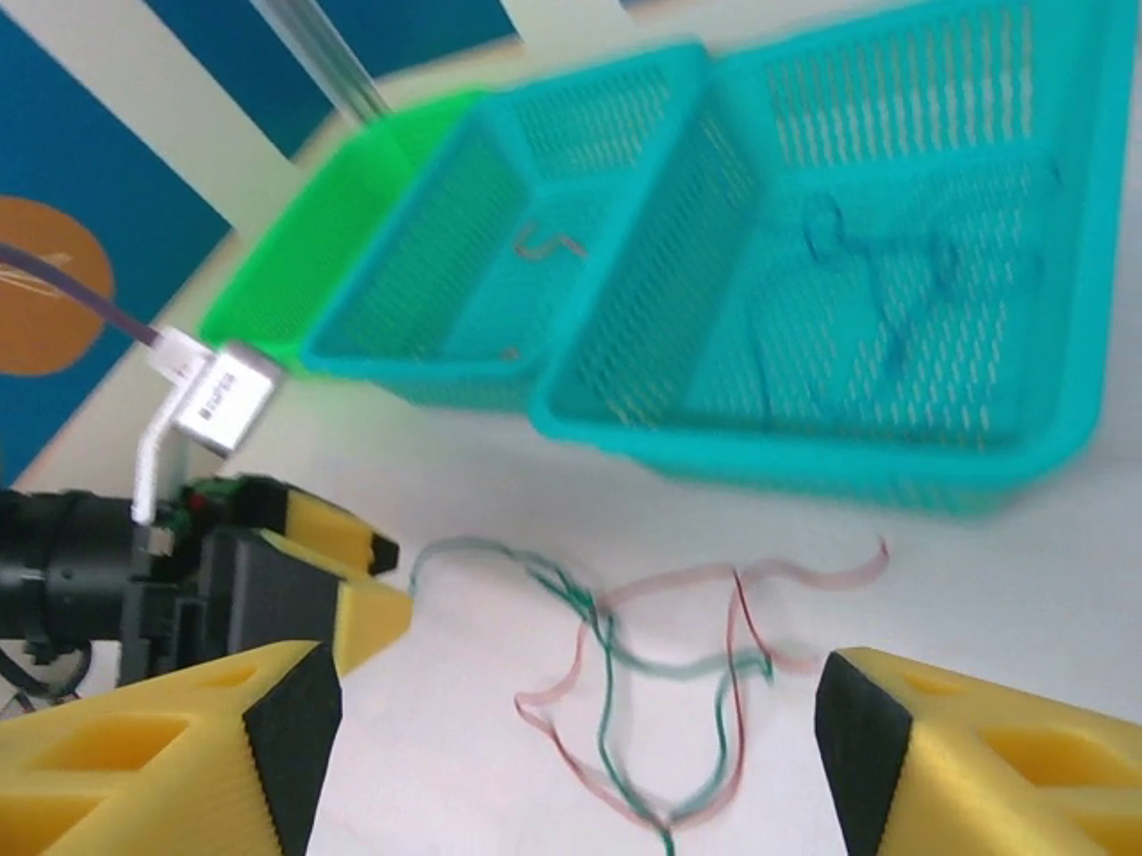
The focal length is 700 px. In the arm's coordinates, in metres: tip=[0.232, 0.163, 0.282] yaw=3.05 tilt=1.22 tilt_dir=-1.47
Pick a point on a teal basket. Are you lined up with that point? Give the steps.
Teal basket: pixel (850, 295)
Where the gripper would land if it went straight down: below the image
Gap right in the image ≈ 0.068 m
Gap up in the image ≈ 0.330 m
Image right, in the arm's axes = (cos(yaw), sin(yaw)) = (cos(3.05), sin(3.05)) = (-0.996, 0.091)
Image up, in the arm's axes = (-sin(yaw), cos(yaw)) = (-0.091, -0.996)
Move = gap right * image right + gap up * image up = 0.068 * (-0.996, 0.091) + 0.330 * (-0.091, -0.996) = (-0.098, -0.322) m
New position = tip + move = (0.232, 0.163) + (-0.098, -0.322) = (0.134, -0.159) m
Distance to move = sqrt((-0.098)^2 + (-0.322)^2) = 0.337 m
Lined up (within 0.02 m)? 0.337 >= 0.02, so no
